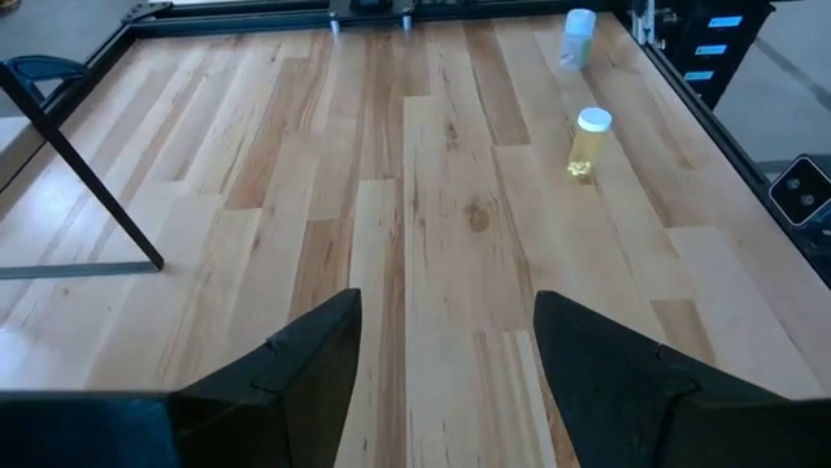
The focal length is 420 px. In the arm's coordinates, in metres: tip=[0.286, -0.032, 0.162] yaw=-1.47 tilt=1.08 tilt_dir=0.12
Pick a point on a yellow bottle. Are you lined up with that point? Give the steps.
Yellow bottle: at (595, 118)
Going straight down, the gripper lands: below the picture
Gap right in the picture ≈ 0.136 m
Gap up in the picture ≈ 0.256 m
Picture right, in the arm's axes = (cos(yaw), sin(yaw)) = (cos(-1.47), sin(-1.47)) = (0.101, -0.995)
Picture up, in the arm's axes = (-sin(yaw), cos(yaw)) = (0.995, 0.101)
Move = gap right · picture right + gap up · picture up = 0.136 · (0.101, -0.995) + 0.256 · (0.995, 0.101) = (0.268, -0.109) m
Goal = tip + move = (0.286, -0.032) + (0.268, -0.109) = (0.554, -0.141) m
Distance to move = √(0.268² + (-0.109)²) = 0.289 m
Lined up (within 0.02 m)? 0.289 ≥ 0.02, so no
